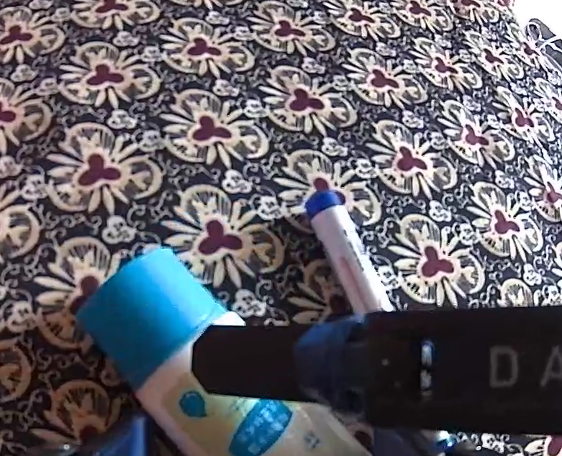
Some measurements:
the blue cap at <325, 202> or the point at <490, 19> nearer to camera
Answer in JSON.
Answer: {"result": "blue cap at <325, 202>"}
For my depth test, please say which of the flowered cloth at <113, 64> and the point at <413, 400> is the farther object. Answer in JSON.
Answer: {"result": "flowered cloth at <113, 64>"}
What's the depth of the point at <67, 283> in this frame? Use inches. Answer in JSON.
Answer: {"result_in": 6.6}
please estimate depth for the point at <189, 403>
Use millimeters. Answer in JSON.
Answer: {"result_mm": 131}
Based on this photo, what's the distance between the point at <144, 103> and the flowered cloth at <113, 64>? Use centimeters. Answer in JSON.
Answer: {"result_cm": 2.7}
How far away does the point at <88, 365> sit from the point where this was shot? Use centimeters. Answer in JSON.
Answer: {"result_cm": 15.6}
